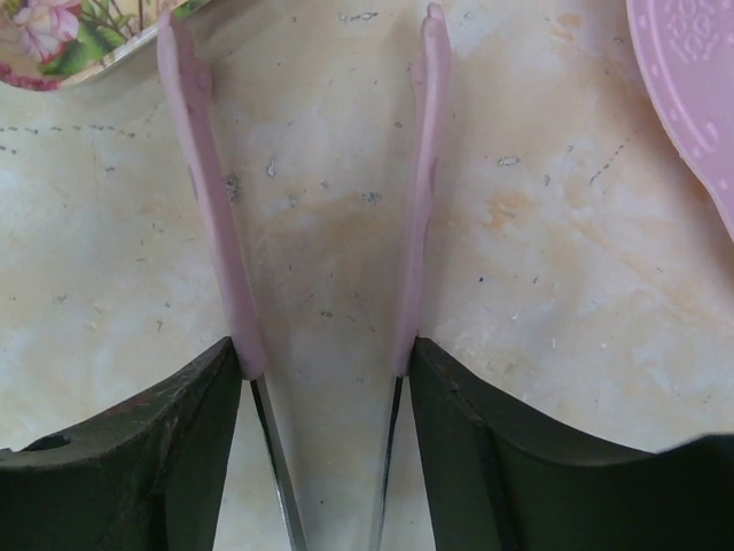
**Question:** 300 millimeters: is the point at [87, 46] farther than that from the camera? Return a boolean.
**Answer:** False

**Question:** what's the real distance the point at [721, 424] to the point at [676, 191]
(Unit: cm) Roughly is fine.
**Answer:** Around 8 centimeters, point to point.

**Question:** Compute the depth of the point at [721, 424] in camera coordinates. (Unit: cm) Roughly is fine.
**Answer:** Approximately 16 centimeters.

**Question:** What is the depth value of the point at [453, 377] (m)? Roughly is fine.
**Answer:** It's 0.11 meters away.

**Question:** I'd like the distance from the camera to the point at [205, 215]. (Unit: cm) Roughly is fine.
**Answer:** It's about 14 centimeters away.

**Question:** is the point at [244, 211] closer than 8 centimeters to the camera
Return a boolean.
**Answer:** False

